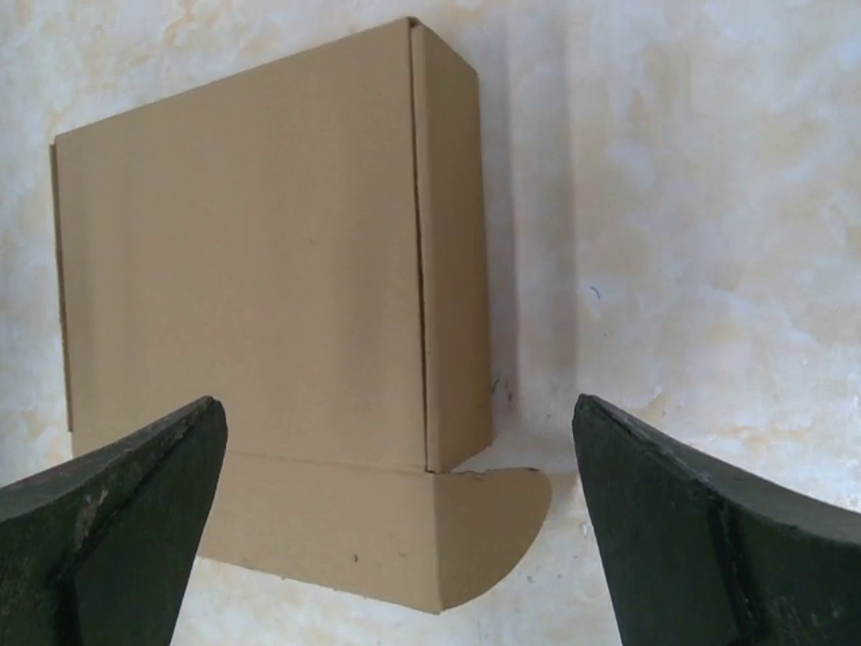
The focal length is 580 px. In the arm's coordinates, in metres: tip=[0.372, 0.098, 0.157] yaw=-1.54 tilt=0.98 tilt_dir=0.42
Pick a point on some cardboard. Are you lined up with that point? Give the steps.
Cardboard: pixel (269, 198)
Where the gripper would land if lowered straight down: (550, 373)
Gap right in the image ≈ -0.112 m
Gap up in the image ≈ 0.080 m
Image right, in the arm's axes = (cos(yaw), sin(yaw)) = (cos(-1.54), sin(-1.54)) = (0.031, -1.000)
Image up, in the arm's axes = (-sin(yaw), cos(yaw)) = (1.000, 0.031)
Move = gap right × image right + gap up × image up = -0.112 × (0.031, -1.000) + 0.080 × (1.000, 0.031) = (0.077, 0.114) m
Target = tip + move = (0.372, 0.098) + (0.077, 0.114) = (0.449, 0.212) m
Distance to move = √(0.077² + 0.114²) = 0.138 m
Lined up (within 0.02 m)? 0.138 ≥ 0.02, so no
